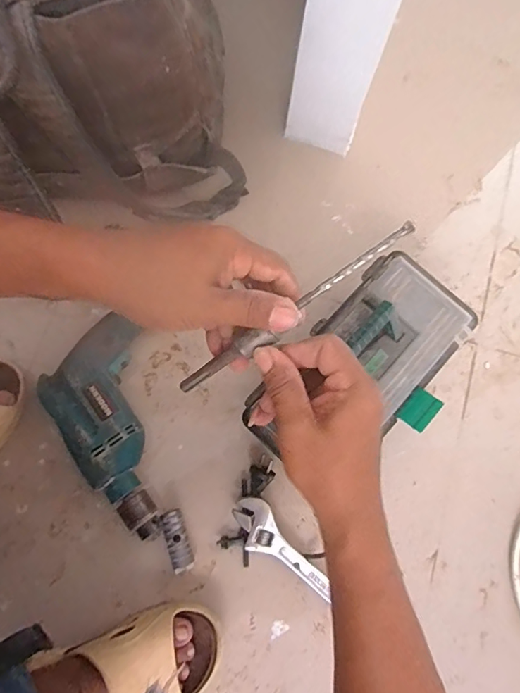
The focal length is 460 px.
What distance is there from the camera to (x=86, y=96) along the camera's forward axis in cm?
42.2

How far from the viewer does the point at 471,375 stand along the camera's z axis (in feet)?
2.161

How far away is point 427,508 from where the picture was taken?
61.7cm

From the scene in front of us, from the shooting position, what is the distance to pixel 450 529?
23.92 inches

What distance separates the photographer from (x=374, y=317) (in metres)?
0.510

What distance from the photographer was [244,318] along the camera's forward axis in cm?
29.0

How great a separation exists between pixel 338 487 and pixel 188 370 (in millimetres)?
391

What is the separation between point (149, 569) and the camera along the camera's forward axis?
0.583m

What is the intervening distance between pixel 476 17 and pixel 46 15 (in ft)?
2.509

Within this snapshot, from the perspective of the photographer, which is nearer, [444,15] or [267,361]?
[267,361]

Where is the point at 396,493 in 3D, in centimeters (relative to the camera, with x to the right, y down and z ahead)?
(18.4, 19.8, 62.1)

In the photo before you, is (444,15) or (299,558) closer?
(299,558)

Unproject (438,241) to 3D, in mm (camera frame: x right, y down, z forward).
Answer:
(273, -161, 703)

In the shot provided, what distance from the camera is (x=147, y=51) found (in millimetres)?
414

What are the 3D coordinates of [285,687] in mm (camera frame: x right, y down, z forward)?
(30, 414, 558)

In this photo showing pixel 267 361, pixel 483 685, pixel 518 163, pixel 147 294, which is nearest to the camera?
pixel 147 294

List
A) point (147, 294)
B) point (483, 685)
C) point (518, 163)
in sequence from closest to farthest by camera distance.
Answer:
point (147, 294), point (483, 685), point (518, 163)

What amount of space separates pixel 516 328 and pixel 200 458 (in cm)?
49.4

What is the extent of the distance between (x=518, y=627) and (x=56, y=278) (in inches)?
26.38

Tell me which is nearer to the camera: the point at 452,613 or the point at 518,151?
the point at 452,613

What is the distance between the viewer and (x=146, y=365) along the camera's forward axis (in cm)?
63.4

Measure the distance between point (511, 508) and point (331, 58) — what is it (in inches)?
24.68

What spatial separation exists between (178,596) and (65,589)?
139mm
